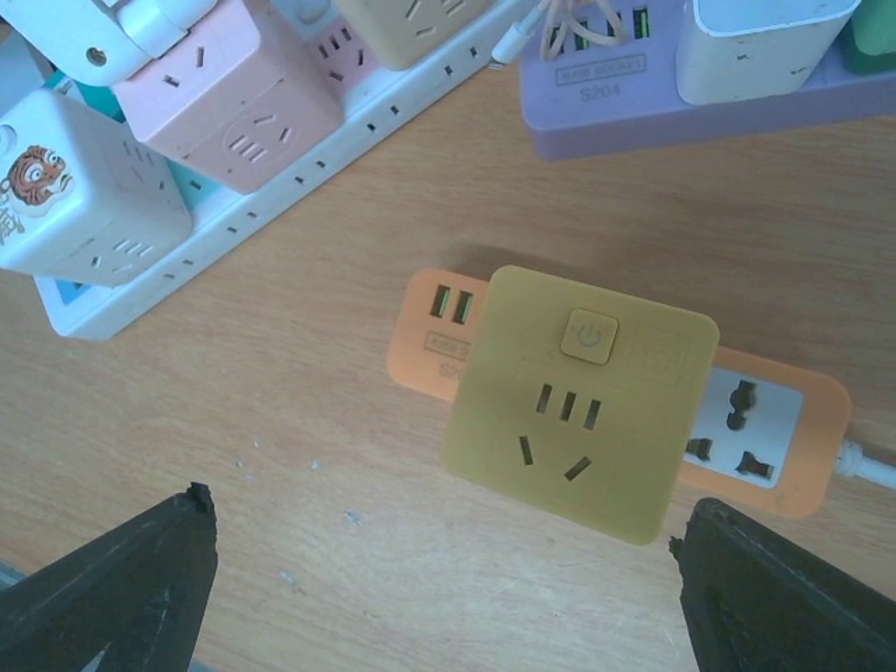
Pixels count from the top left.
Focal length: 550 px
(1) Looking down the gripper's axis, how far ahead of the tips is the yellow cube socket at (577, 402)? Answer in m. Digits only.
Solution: 0.047
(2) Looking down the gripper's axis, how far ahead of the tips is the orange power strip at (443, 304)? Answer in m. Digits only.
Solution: 0.126
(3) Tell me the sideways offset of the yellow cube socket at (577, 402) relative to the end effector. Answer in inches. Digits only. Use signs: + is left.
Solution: -1.3
